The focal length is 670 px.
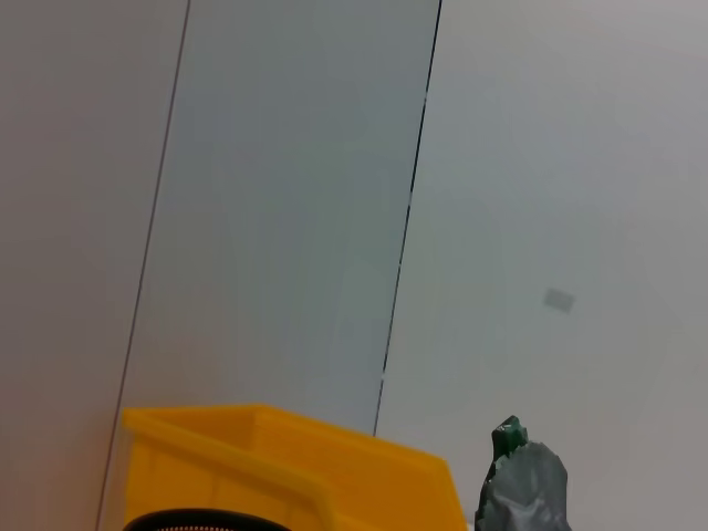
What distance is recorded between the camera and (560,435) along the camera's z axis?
2.428 ft

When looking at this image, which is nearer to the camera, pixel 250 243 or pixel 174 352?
pixel 174 352

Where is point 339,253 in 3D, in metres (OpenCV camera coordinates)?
(-0.008, -0.016, 0.727)

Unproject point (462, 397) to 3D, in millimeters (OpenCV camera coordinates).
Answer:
(137, 152, 794)

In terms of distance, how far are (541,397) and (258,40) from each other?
48.0 cm

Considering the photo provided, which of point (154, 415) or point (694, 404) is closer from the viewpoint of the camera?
point (154, 415)

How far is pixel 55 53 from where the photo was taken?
429mm

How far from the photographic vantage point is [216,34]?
21.34 inches

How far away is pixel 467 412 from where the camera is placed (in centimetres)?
79.0

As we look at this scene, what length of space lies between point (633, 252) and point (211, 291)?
1.478ft

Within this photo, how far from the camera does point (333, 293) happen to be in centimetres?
72.4

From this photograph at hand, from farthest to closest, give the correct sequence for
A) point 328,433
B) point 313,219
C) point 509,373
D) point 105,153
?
point 509,373, point 313,219, point 328,433, point 105,153

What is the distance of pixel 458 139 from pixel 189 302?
1.415 feet

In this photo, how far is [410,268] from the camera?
2.761 ft

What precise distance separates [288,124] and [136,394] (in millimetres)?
279

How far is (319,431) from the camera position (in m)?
0.535

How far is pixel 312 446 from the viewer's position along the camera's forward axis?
1.754 feet

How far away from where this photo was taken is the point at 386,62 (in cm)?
76.7

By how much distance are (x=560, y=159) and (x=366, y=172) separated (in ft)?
0.730

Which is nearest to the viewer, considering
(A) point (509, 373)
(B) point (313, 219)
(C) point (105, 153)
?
(C) point (105, 153)

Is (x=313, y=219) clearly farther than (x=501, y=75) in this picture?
No

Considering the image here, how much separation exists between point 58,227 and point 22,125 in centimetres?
6.7

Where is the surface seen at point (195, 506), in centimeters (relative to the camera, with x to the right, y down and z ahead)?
(-9.6, 15.1, 43.0)
